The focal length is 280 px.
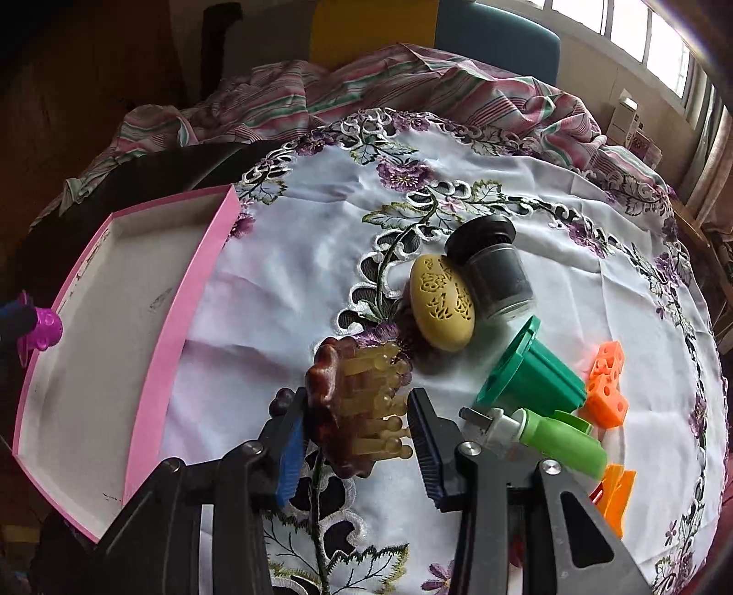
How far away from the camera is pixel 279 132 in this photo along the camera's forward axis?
1.487ft

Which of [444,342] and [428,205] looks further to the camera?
[428,205]

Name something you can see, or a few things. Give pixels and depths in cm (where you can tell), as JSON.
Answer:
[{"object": "orange block", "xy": [605, 381]}, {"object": "green funnel", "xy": [532, 373], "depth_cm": 13.5}, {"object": "dark jar", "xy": [493, 269], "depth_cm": 16.7}, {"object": "white floral cloth", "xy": [297, 256], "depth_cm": 21.5}]

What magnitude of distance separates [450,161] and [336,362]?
0.326 meters

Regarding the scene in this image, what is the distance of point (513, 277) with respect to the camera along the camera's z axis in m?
0.161

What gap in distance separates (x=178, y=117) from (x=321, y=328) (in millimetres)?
640

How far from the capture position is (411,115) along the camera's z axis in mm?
352

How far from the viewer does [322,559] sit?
0.105 m

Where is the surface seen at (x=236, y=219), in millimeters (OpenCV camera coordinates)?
(-117, -95, 235)

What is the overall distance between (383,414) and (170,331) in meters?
0.136

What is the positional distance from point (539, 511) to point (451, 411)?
0.106m

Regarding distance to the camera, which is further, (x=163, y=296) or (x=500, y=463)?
(x=163, y=296)

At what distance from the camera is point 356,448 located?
9.5 centimetres

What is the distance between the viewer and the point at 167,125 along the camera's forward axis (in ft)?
1.426

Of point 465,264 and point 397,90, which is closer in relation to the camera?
point 465,264

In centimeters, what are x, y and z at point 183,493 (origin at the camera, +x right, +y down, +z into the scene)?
(-4.8, 4.8, 5.5)

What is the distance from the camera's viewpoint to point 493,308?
166mm

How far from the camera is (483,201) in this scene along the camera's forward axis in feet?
0.859
